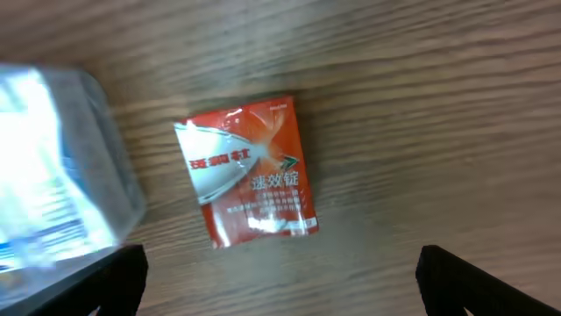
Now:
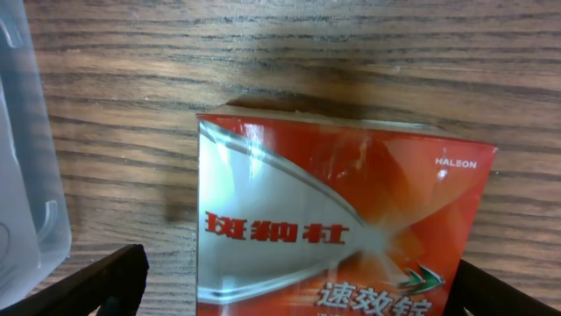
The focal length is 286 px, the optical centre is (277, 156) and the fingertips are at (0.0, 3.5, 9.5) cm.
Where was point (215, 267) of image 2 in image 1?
[200, 185]
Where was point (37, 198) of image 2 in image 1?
[124, 183]
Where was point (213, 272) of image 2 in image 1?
[200, 188]
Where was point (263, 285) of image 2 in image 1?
[224, 187]
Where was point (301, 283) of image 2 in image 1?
[241, 181]
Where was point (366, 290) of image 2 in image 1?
[270, 176]
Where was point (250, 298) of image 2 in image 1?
[221, 195]
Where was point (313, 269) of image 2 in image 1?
[243, 173]
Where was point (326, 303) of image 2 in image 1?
[256, 188]
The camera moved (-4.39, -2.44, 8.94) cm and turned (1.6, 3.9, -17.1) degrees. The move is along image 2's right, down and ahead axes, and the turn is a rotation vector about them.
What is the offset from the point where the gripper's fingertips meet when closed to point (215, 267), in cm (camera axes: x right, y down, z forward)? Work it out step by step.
Same point in image 1: (200, 185)
Lens distortion: small
Corrected for the turn = (200, 185) rotated by (-1.6, -3.9, 17.1) degrees = (172, 166)
Shift in y = 166 − 267 = -101 px
Pixels from centre = 166 − 156 = 10 px
Depth = (focal length × move down − pixels from centre × move ahead) / shift = (286 × (-2.44) − 10 × 8.94) / (-101) = (-697.84 − 89.4) / (-101) = -787.24 / (-101) = 7.8 cm
Right of the camera = (x − centre x) × depth / focal length = (215 − 277) × 7.8 / 286 = -1.7 cm
Down from the camera = (y − centre y) × depth / focal length = (267 − 156) × 7.8 / 286 = 3.0 cm
Offset = (right, down, depth) − fingertips = (-1.7, 3.0, 7.8) − (0.0, 3.5, 9.5) = (-1.7, -0.5, -1.7) cm
Between the fingers? maybe
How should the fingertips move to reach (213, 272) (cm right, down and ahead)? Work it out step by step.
Same point in image 1: (200, 188)
Lens distortion: small
Corrected for the turn = (200, 188) rotated by (-1.6, -3.9, 17.1) degrees = (171, 169)
Shift in y = 169 − 272 = -103 px
Pixels from centre = 169 − 156 = 13 px
Depth = (focal length × move down − pixels from centre × move ahead) / shift = (286 × (-2.44) − 13 × 8.94) / (-103) = (-697.84 − 116.22) / (-103) = -814.06 / (-103) = 7.9 cm
Right of the camera = (x − centre x) × depth / focal length = (213 − 277) × 7.9 / 286 = -1.8 cm
Down from the camera = (y − centre y) × depth / focal length = (272 − 156) × 7.9 / 286 = 3.2 cm
Offset = (right, down, depth) − fingertips = (-1.8, 3.2, 7.9) − (0.0, 3.5, 9.5) = (-1.8, -0.3, -1.6) cm
Between the fingers? yes
